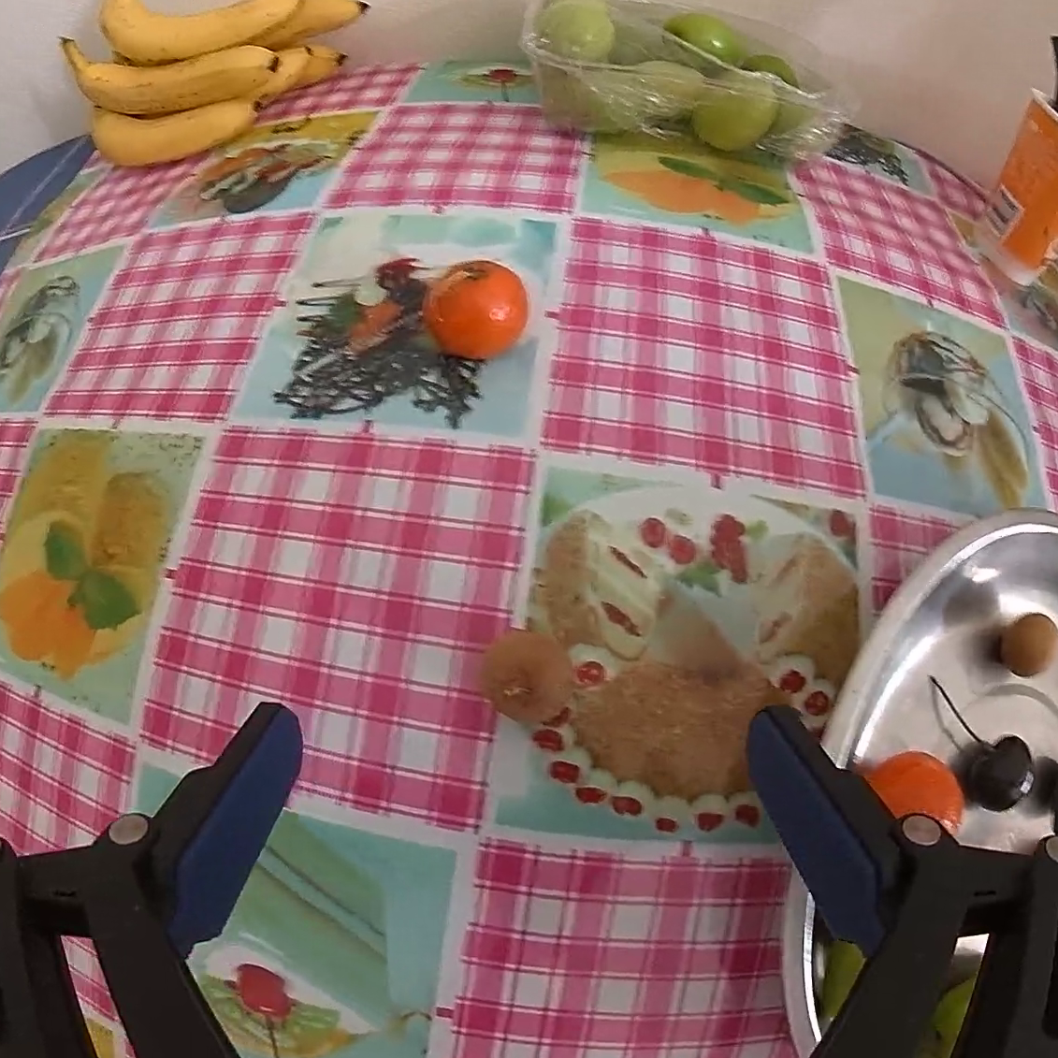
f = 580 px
| the fuzzy brown fruit at x=528, y=674 or the checked cloth at x=373, y=507 farther away | the checked cloth |
| est. distance the checked cloth at x=373, y=507 to the fuzzy brown fruit at x=528, y=674 | 8 cm |
